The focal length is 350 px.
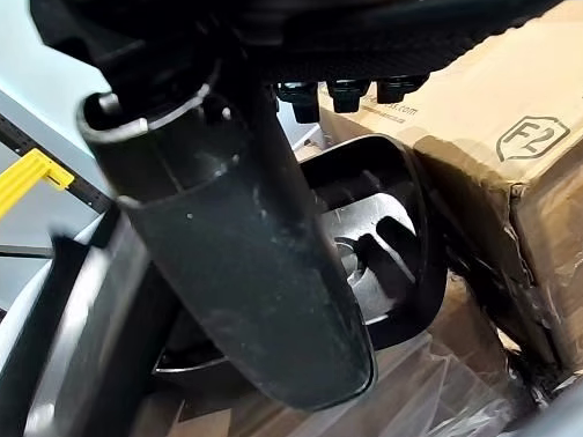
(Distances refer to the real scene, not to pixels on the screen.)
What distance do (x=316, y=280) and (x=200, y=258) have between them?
2.4 centimetres

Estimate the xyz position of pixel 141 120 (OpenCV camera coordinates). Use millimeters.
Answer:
(-23, -15, 54)

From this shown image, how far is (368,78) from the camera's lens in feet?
0.235

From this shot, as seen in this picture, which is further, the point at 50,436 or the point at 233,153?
the point at 50,436

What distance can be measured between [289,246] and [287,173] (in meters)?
0.014

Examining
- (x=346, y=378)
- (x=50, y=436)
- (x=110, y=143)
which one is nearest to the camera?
(x=110, y=143)

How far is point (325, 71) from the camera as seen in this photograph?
0.066 metres

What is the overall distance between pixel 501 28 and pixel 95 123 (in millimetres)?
69

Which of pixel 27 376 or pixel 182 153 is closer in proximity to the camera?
pixel 182 153

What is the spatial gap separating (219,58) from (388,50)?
0.029m

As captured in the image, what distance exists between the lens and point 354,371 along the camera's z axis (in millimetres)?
88

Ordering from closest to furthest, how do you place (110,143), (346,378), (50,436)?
(110,143) → (346,378) → (50,436)

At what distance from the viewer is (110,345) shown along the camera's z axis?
0.158m

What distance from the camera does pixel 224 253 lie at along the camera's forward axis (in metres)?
0.065

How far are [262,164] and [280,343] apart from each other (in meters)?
0.039

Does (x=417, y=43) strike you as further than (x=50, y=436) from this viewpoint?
No

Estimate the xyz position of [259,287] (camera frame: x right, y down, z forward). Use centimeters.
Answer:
(-0.6, 1.3, 6.9)

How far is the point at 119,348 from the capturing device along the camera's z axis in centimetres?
15.7

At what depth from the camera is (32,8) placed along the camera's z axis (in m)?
0.053

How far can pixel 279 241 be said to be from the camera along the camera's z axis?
67 mm

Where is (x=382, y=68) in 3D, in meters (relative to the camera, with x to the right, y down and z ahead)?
(0.018, -0.029, 0.066)

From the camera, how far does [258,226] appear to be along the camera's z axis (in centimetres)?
6.4

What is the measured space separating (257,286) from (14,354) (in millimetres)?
210
